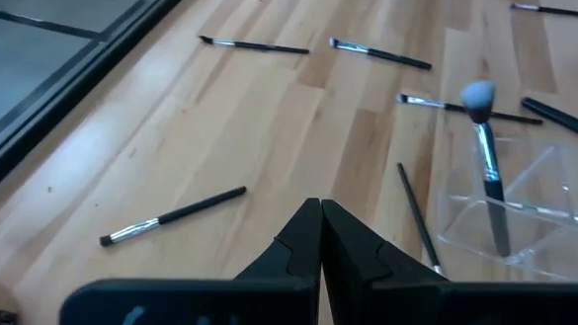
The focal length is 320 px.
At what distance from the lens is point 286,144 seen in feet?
1.115

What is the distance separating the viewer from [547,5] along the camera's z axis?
473mm

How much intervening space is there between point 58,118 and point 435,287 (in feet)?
1.452

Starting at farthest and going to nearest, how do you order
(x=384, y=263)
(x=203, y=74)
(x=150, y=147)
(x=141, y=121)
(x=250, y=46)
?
(x=250, y=46)
(x=203, y=74)
(x=141, y=121)
(x=150, y=147)
(x=384, y=263)

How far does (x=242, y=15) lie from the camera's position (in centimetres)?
48.7

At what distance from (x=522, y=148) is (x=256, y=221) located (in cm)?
28.2

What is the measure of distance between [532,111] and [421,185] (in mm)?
173

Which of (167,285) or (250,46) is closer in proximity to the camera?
(167,285)

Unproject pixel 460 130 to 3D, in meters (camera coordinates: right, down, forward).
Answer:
(0.186, -0.034, 0.340)

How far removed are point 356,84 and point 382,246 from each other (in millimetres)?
343

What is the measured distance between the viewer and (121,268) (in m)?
0.272

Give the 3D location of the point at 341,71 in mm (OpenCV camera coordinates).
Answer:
(67, -115, 404)

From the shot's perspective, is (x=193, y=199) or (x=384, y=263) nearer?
(x=384, y=263)

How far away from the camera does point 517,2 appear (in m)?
0.482

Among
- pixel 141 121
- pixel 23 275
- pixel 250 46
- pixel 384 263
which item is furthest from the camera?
pixel 250 46

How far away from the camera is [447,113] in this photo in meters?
0.356

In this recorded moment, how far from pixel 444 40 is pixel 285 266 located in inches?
18.37

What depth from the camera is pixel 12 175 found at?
0.332 m

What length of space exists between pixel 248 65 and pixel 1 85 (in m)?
2.112

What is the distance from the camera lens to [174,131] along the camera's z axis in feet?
1.170

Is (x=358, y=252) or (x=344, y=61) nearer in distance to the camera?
(x=358, y=252)

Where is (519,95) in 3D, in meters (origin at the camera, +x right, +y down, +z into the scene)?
(0.271, -0.079, 0.368)

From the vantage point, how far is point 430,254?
26.4 centimetres
